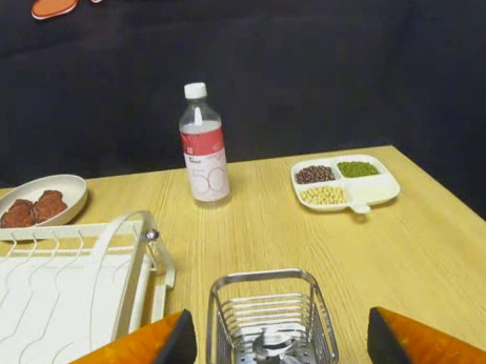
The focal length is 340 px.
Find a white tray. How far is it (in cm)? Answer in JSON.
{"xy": [346, 183], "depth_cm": 48.0}
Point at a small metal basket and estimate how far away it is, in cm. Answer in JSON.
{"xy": [272, 340], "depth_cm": 24.3}
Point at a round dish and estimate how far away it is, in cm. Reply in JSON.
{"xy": [39, 202], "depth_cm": 47.7}
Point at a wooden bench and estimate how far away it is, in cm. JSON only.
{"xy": [437, 279], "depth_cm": 30.8}
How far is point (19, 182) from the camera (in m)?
0.687
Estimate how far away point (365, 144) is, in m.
0.719
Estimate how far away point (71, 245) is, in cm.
39.6
